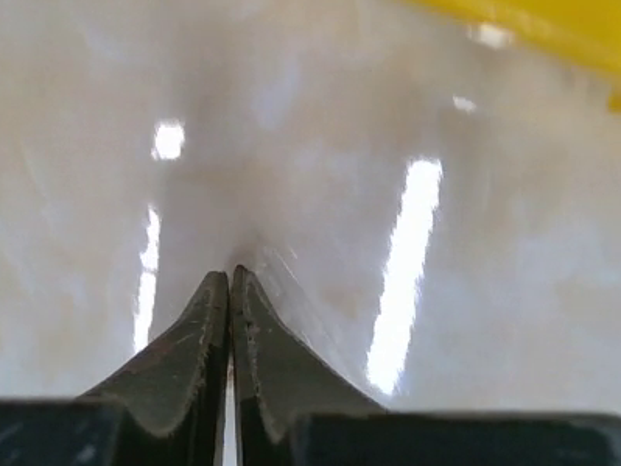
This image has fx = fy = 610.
- the point at (343, 183) observed depth: 15.2 centimetres
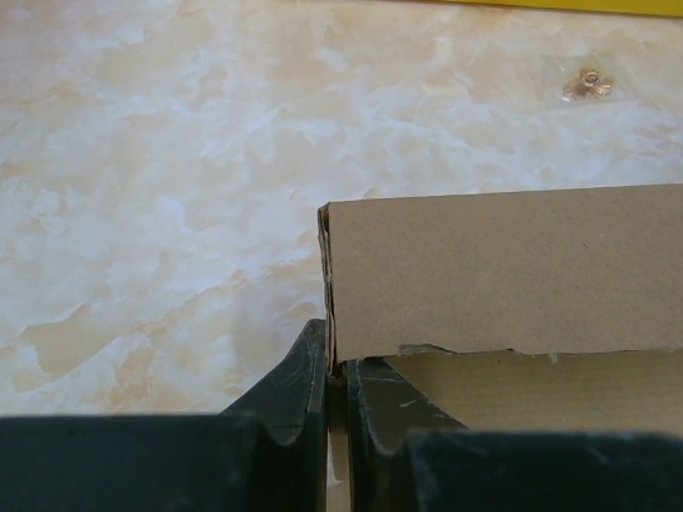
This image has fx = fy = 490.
- the point at (634, 55) observed depth: 29.9 centimetres
